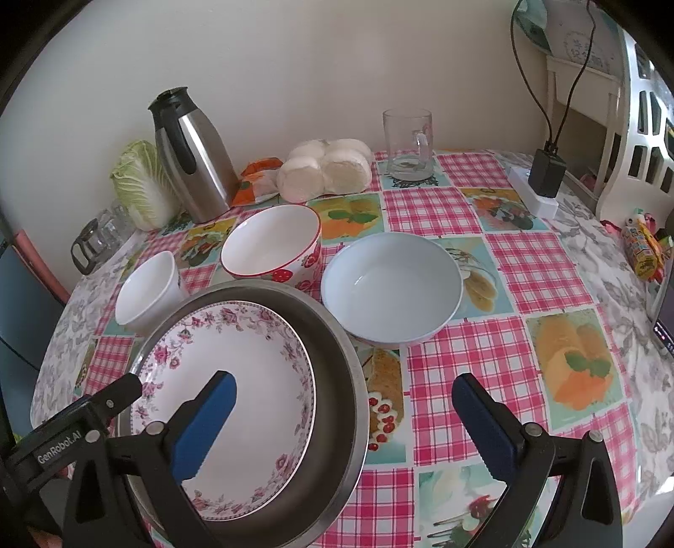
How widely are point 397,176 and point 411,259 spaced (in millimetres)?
242

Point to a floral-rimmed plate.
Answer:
(240,378)

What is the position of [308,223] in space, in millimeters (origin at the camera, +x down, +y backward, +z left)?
(-81, -273, 36)

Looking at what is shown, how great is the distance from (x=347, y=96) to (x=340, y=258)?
0.426m

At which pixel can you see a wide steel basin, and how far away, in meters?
[337,358], 0.164 meters

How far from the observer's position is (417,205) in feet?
1.110

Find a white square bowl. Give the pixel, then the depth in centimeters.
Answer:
(145, 291), 29.9 centimeters

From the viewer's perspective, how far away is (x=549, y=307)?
0.210 metres

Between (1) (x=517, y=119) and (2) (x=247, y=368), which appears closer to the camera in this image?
(2) (x=247, y=368)

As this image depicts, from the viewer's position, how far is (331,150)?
36.3 cm

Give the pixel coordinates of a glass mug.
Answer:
(409,143)

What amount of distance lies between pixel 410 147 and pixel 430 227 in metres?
0.144

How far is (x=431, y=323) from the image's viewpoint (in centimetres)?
18.9

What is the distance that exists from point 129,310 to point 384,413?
0.337m

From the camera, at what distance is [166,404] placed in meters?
0.182

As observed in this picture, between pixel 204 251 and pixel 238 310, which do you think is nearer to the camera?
pixel 238 310

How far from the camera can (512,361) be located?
190mm

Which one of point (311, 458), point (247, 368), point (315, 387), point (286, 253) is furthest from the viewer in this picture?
point (286, 253)

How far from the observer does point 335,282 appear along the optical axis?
0.221 m

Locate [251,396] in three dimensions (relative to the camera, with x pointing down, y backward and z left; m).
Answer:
(0.080, -0.189, 0.073)

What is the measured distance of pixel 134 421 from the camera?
0.502ft

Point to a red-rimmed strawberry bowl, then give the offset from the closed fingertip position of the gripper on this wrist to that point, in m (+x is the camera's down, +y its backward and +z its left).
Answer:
(270, 249), offset (-0.094, -0.170, 0.087)

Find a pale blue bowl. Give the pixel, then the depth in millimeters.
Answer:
[392,287], 230 millimeters
